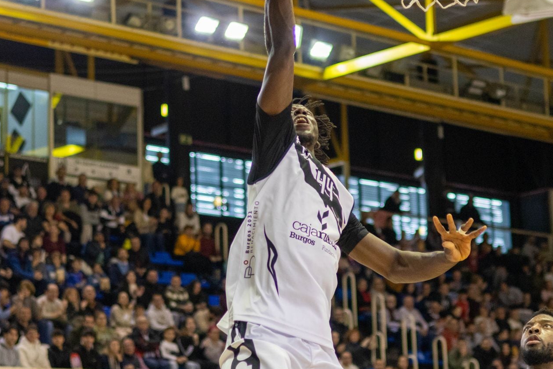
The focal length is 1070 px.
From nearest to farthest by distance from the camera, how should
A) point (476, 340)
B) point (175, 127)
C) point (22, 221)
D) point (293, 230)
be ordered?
point (293, 230)
point (22, 221)
point (476, 340)
point (175, 127)

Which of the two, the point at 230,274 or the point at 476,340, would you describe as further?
the point at 476,340

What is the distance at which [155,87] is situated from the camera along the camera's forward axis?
24.2 metres

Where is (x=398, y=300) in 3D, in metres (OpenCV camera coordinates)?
(2.50, 2.37, 21.84)

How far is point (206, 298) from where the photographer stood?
18600 mm

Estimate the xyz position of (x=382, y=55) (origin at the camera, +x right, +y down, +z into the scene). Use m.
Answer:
(1.91, -2.33, 19.30)

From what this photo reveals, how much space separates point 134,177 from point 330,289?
18714mm

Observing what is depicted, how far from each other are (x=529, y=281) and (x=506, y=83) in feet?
14.5

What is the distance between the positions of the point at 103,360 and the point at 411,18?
1056 cm

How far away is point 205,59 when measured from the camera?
64.3 feet

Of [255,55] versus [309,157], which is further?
[255,55]

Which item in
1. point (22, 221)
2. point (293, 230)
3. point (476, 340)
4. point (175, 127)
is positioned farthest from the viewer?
point (175, 127)

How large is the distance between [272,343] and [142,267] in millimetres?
14548

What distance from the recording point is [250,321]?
4250 millimetres

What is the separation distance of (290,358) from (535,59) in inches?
876

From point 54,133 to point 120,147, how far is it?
1515 millimetres

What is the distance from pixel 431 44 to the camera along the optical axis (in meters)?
18.4

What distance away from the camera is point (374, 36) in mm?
19277

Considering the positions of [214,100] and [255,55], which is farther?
[214,100]

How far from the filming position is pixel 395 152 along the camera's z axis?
90.7 ft

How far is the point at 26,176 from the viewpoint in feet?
63.8

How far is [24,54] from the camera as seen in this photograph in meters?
22.3

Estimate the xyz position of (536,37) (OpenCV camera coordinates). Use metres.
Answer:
(5.87, -3.33, 24.12)
